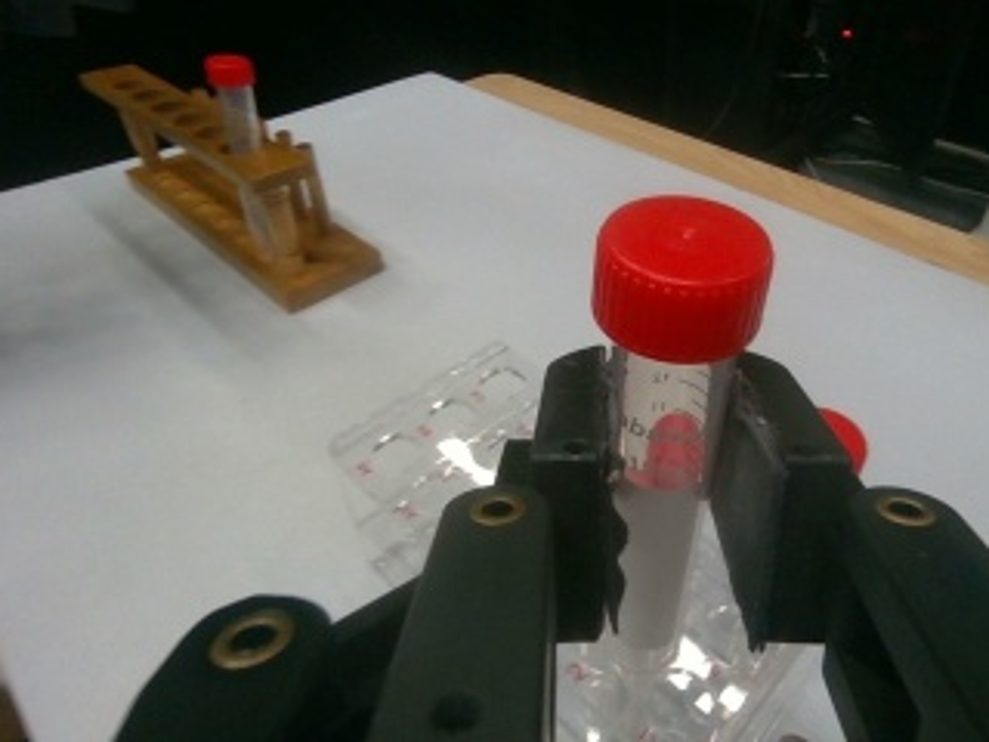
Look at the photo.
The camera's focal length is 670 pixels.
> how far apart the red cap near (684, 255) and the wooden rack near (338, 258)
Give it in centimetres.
about 39.2 cm
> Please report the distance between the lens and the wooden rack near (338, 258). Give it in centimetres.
about 41.8 cm
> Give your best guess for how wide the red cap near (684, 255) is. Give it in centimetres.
about 1.8 cm
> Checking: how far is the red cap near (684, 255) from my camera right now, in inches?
about 2.8 in
